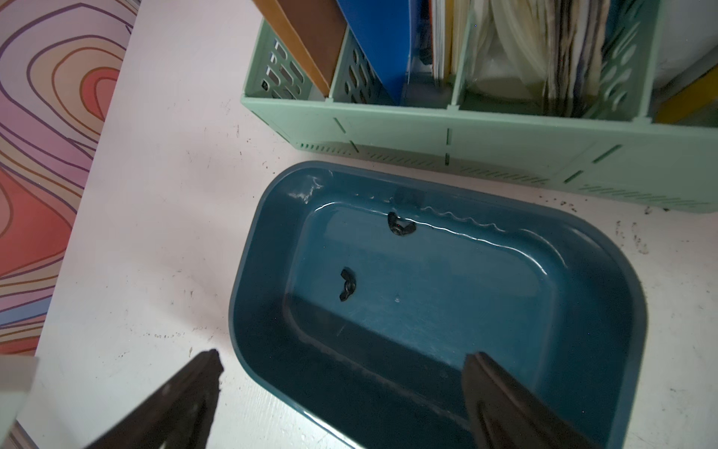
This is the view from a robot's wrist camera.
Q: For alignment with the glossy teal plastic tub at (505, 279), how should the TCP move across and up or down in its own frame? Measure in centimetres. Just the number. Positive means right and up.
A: (12.3, -3.6)
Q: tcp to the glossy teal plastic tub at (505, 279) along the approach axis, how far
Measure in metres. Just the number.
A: 0.097
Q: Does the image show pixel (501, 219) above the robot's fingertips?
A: yes
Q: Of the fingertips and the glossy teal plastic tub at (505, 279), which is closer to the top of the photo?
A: the glossy teal plastic tub at (505, 279)
